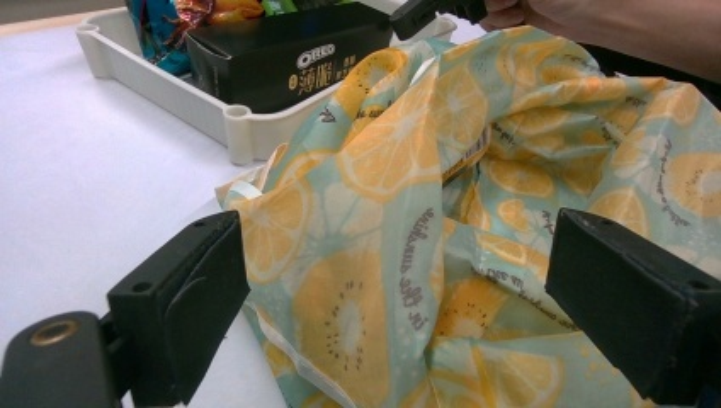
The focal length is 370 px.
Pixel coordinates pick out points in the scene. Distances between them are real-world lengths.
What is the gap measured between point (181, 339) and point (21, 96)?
0.31 meters

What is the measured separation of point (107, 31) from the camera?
0.30 meters

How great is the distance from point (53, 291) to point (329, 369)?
141mm

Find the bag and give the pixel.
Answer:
[400, 255]

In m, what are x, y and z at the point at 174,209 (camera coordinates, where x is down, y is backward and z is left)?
(0.003, -0.211, 0.107)

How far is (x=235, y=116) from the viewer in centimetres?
23.1

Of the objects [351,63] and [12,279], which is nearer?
[12,279]

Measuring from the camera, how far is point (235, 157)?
0.24 meters

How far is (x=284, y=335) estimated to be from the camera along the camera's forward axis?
121 mm

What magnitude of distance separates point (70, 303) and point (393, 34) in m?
0.35

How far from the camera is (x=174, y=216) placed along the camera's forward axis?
0.21 meters

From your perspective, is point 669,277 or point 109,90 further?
point 109,90

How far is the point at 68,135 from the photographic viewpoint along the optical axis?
0.24 m

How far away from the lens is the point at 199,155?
24.6 centimetres

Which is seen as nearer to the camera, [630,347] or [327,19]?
[630,347]

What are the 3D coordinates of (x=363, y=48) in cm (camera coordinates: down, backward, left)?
(-14.8, -34.9, -0.2)

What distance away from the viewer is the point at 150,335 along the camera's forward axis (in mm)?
60

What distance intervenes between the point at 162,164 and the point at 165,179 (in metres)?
0.02
